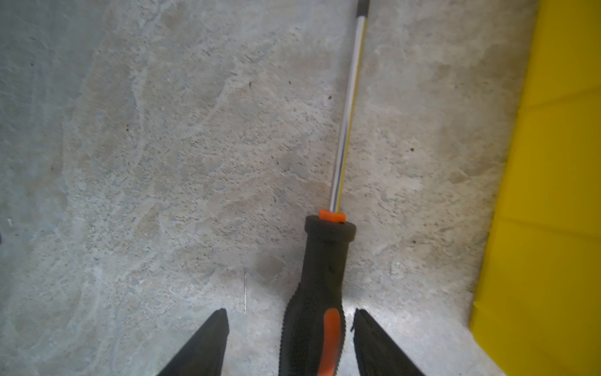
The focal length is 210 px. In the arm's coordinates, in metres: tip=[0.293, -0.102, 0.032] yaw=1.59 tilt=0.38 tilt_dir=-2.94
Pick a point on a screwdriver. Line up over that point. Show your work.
Screwdriver: at (311, 342)
Spot straight below the gripper: (294, 301)
Offset right in the image ≈ 0.009 m
Offset up in the image ≈ -0.015 m
Image right, in the arm's axes = (cos(yaw), sin(yaw)) = (cos(1.59), sin(1.59)) = (-0.019, 1.000)
Image up, in the arm's axes = (-sin(yaw), cos(yaw)) = (-1.000, -0.019)
Move = offset right * image right + offset up * image up = 0.009 * (-0.019, 1.000) + (-0.015) * (-1.000, -0.019) = (0.015, 0.009) m
Target = tip + move = (0.293, -0.102) + (0.015, 0.009) = (0.308, -0.093) m
Length of the move = sqrt(0.015^2 + 0.009^2) = 0.017 m
Lined up already (within 0.02 m)? 0.017 < 0.02, so yes
